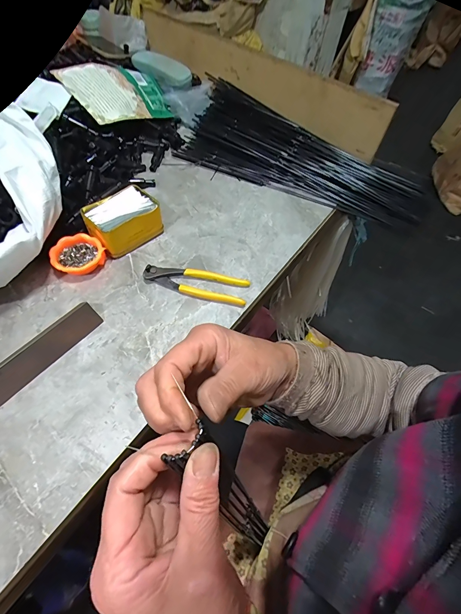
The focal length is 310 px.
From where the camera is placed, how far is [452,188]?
6.312 ft

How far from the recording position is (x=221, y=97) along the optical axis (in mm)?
819

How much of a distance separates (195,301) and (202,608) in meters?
0.368

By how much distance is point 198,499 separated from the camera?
0.172 meters

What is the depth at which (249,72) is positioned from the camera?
800mm

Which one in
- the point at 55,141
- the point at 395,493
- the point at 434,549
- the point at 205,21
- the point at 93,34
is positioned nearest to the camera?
the point at 434,549

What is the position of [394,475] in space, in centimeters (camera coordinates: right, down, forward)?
(12.9, 13.2, 24.0)

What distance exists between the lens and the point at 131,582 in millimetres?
151

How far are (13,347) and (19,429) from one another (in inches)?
4.54

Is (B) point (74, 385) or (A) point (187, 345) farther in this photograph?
(B) point (74, 385)

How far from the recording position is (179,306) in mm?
470

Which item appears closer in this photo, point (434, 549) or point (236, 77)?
point (434, 549)

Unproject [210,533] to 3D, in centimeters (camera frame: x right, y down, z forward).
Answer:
(-1.0, 12.1, 16.4)

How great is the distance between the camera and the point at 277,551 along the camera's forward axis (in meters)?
0.386

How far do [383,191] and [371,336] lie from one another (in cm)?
106.3

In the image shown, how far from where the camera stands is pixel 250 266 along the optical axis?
532 mm

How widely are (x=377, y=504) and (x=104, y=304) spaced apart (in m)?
0.411

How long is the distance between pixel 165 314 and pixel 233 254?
0.560 ft

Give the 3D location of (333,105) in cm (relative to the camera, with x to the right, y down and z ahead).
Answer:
(23.5, -46.1, 70.0)

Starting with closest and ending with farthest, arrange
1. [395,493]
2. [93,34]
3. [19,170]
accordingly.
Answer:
[395,493] → [19,170] → [93,34]

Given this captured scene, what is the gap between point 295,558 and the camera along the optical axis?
252 millimetres

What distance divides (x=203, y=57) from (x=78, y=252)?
0.697 metres

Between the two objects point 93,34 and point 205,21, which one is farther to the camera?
point 205,21
